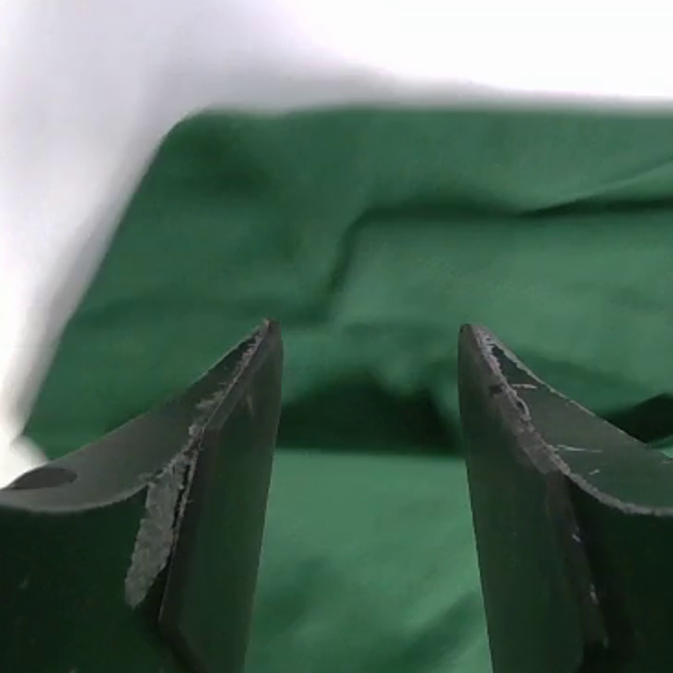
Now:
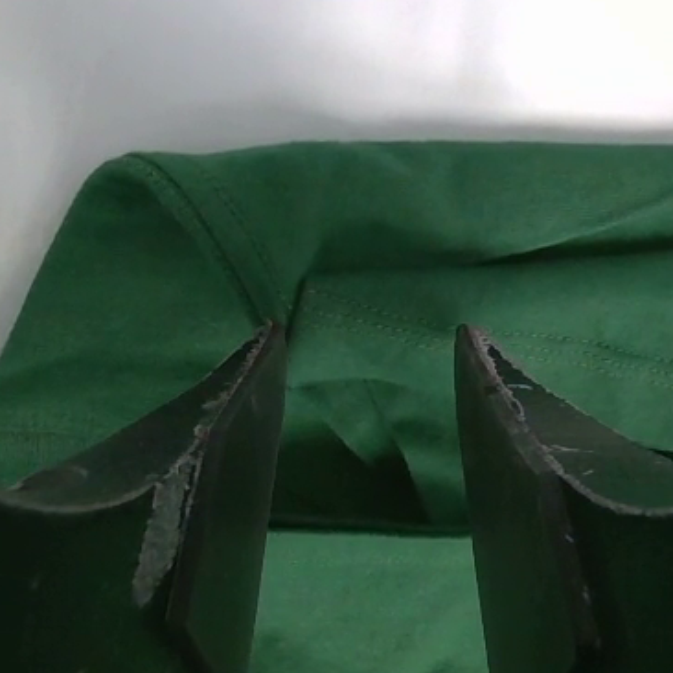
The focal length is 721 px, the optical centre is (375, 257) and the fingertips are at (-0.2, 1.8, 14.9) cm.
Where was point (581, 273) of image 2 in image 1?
[600, 226]
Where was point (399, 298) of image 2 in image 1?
[434, 246]
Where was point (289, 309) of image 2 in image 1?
[341, 249]
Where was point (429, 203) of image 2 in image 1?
[465, 159]
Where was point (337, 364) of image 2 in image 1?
[381, 301]
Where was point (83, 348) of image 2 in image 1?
[160, 286]
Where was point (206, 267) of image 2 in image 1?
[267, 215]
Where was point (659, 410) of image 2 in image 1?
[669, 357]
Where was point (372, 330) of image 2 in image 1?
[410, 273]
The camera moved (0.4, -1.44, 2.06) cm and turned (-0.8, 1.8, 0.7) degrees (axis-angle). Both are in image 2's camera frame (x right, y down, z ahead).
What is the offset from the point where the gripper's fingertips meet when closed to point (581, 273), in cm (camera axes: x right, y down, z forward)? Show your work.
Match in image 1: (600, 226)
Lens distortion: small
Without the rotation = (600, 226) rotated by (0.8, -1.8, -0.7) degrees = (575, 214)
Disparity in y = 214 - 273 = -59 px
Pixels from centre = 214 - 257 = -43 px
Depth = (focal length · move down - pixels from centre · move ahead) / disparity = (721 · (-1.44) - (-43) · 2.06) / (-59) = (-1038.24 - (-88.58)) / (-59) = -949.66 / (-59) = 16.1 cm
Right of the camera = (x - centre x) · depth / focal length = (581 - 375) · 16.1 / 721 = 4.6 cm
Down from the camera = (y - centre y) · depth / focal length = (273 - 257) · 16.1 / 721 = 0.4 cm
Offset = (right, down, depth) - fingertips = (4.6, 0.4, 16.1) - (-0.2, 1.8, 14.9) = (4.8, -1.4, 1.2) cm
Between the fingers? no
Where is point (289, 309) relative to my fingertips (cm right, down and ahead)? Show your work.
Match in image 1: (341, 249)
Lens distortion: small
Without the rotation = (341, 249) rotated by (0.8, -1.8, -0.7) degrees = (318, 239)
Disparity in y = 239 - 309 = -70 px
Pixels from centre = 239 - 257 = -18 px
Depth = (focal length · move down - pixels from centre · move ahead) / disparity = (721 · (-1.44) - (-18) · 2.06) / (-70) = (-1038.24 - (-37.08)) / (-70) = -1001.16 / (-70) = 14.3 cm
Right of the camera = (x - centre x) · depth / focal length = (289 - 375) · 14.3 / 721 = -1.7 cm
Down from the camera = (y - centre y) · depth / focal length = (309 - 257) · 14.3 / 721 = 1.0 cm
Offset = (right, down, depth) - fingertips = (-1.7, 1.0, 14.3) - (-0.2, 1.8, 14.9) = (-1.5, -0.8, -0.6) cm
Between the fingers? yes
